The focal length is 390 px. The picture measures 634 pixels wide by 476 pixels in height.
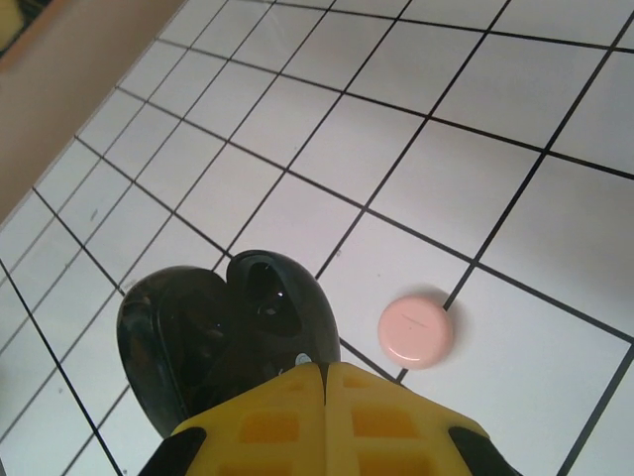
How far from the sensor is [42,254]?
50.9 cm

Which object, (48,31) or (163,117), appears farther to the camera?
(48,31)

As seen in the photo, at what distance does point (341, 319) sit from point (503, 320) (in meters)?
0.114

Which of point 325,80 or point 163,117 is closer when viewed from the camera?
point 325,80

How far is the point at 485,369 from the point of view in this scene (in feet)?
0.810

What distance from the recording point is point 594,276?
0.794ft

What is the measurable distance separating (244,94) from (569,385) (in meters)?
0.424

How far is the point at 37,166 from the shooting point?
2.052 feet

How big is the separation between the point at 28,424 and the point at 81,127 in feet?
1.412

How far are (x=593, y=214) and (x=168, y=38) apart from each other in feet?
2.032

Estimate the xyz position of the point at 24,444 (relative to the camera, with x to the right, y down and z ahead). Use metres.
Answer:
(-0.290, 0.201, 0.385)

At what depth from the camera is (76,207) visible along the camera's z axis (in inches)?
20.45

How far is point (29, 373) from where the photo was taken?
0.426 metres

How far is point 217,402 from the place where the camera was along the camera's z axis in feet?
0.281

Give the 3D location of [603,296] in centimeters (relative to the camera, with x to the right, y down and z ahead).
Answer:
(17.5, 3.3, 23.6)

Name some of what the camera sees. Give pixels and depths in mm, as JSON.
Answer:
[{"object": "open black charging case", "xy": [228, 327], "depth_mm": 90}]

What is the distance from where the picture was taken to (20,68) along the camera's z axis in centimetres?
57.2

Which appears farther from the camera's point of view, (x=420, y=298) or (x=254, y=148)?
(x=254, y=148)
